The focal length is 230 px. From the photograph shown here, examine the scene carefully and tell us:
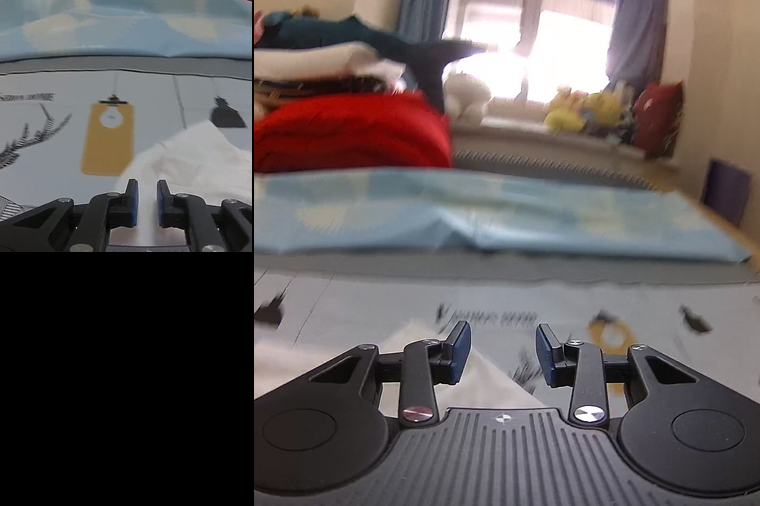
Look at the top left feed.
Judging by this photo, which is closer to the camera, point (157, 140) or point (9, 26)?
point (157, 140)

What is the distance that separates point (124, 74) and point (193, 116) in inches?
5.34

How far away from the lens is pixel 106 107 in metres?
0.310

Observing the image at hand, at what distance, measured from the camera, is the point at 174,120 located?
29.6 centimetres

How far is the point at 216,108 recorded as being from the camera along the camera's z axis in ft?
1.024

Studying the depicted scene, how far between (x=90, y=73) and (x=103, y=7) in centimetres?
23.4

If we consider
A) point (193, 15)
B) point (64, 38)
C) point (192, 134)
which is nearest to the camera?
point (192, 134)

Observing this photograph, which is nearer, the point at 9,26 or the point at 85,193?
the point at 85,193

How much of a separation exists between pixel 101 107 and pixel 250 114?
22.2 cm

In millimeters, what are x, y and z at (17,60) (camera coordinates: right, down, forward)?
(-221, -131, 402)

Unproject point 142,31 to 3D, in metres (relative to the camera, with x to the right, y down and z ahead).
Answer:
(0.031, -0.191, 0.426)

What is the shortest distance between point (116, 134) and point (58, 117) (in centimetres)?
8.6

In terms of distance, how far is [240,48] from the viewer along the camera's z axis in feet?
1.352

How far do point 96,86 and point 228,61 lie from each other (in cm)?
26.9

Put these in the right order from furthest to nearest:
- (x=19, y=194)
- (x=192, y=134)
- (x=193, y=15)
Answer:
(x=193, y=15), (x=192, y=134), (x=19, y=194)

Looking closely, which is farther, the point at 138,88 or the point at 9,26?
the point at 9,26

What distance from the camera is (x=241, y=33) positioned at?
1.434 ft

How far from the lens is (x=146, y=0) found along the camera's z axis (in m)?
0.488

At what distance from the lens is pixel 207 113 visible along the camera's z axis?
0.998 ft

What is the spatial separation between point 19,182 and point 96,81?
196mm

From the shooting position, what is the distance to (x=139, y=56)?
40.8 centimetres

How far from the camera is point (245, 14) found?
0.488 metres

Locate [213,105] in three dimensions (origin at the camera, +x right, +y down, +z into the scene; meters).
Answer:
(0.130, -0.032, 0.316)
